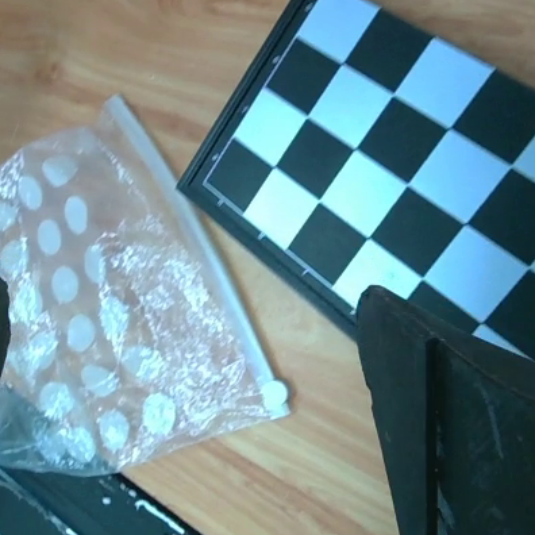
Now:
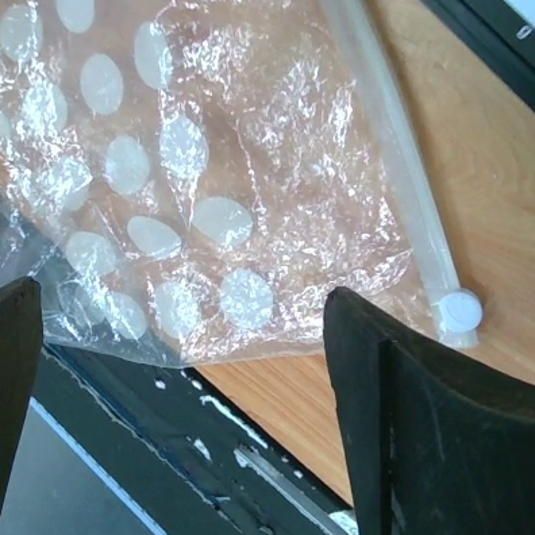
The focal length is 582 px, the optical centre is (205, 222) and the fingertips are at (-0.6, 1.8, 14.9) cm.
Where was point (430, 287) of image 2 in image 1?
[258, 379]
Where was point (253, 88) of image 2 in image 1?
[149, 277]
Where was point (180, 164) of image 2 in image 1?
[113, 327]
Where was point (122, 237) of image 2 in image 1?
[77, 383]
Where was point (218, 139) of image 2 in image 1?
[132, 309]
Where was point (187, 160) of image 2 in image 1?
[116, 324]
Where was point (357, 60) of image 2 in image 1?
[201, 255]
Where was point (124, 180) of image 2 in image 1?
[79, 342]
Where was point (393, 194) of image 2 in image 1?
[232, 330]
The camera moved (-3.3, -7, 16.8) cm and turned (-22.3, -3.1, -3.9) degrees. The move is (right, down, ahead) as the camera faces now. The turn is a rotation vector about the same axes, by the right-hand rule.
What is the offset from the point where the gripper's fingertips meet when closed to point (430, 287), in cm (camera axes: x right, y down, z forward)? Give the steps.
In image 1: (258, 379)
Lens distortion: small
Corrected for the turn = (258, 379) rotated by (22.3, 3.1, 3.9) degrees = (285, 153)
Disparity in x = 285 - 430 = -145 px
Pixels from centre = 285 - 205 = 80 px
Depth = (focal length * move right - pixels from centre * move ahead) / disparity = (582 * (-3.3) - 80 * 16.8) / (-145) = (-1920.6 - 1344) / (-145) = -3264.6 / (-145) = 22.5 cm
Right of the camera = (x - centre x) * depth / focal length = (430 - 205) * 22.5 / 582 = 8.7 cm
Down from the camera = (y - centre y) * depth / focal length = (287 - 222) * 22.5 / 582 = 2.5 cm
Offset = (right, down, depth) - fingertips = (8.7, 2.5, 22.5) - (-0.6, 1.8, 14.9) = (9.3, 0.7, 7.6) cm
Would closing now pinch that exact spot? no
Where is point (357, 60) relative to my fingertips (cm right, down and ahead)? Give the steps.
In image 1: (201, 255)
Lens distortion: small
Corrected for the turn = (201, 255) rotated by (22.3, 3.1, 3.9) degrees = (239, 22)
Disparity in x = 239 - 357 = -118 px
Pixels from centre = 239 - 205 = 34 px
Depth = (focal length * move right - pixels from centre * move ahead) / disparity = (582 * (-3.3) - 34 * 16.8) / (-118) = (-1920.6 - 571.2) / (-118) = -2491.8 / (-118) = 21.1 cm
Right of the camera = (x - centre x) * depth / focal length = (357 - 205) * 21.1 / 582 = 5.5 cm
Down from the camera = (y - centre y) * depth / focal length = (60 - 222) * 21.1 / 582 = -5.9 cm
Offset = (right, down, depth) - fingertips = (5.5, -5.9, 21.1) - (-0.6, 1.8, 14.9) = (6.1, -7.7, 6.2) cm
Would closing now pinch that exact spot? no
